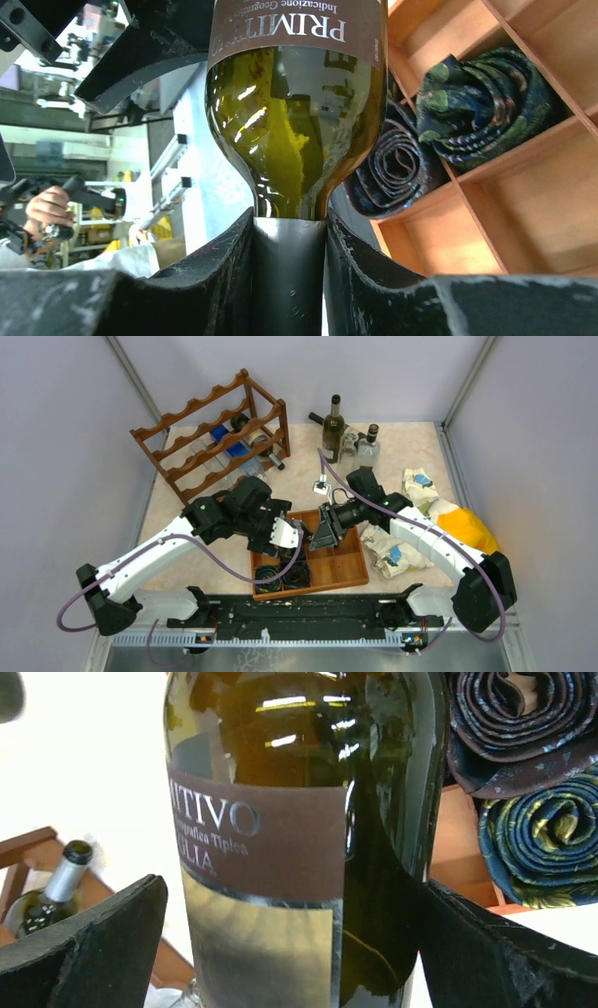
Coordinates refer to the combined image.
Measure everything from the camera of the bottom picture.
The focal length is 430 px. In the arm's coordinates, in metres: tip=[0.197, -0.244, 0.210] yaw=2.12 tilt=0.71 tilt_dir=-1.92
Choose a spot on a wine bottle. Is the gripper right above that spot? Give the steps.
Wine bottle: at (306, 745)
Where the gripper would land: (287, 887)
Error right in the picture: about 0.026 m
Error up in the picture: about 0.056 m
Picture right, in the arm's axes = (cos(yaw), sin(yaw)) = (cos(2.12), sin(2.12)) = (-0.522, 0.853)
Picture up, in the arm's axes = (-sin(yaw), cos(yaw)) = (-0.853, -0.522)
Move = error right * picture right + error up * picture up = 0.026 * (-0.522, 0.853) + 0.056 * (-0.853, -0.522) = (-0.061, -0.007) m
Goal = tip + move = (0.197, -0.244) + (-0.061, -0.007) = (0.136, -0.251) m
Length of the move = sqrt((-0.061)^2 + (-0.007)^2) = 0.061 m
Lined up (within 0.02 m)? 0.061 >= 0.02, so no
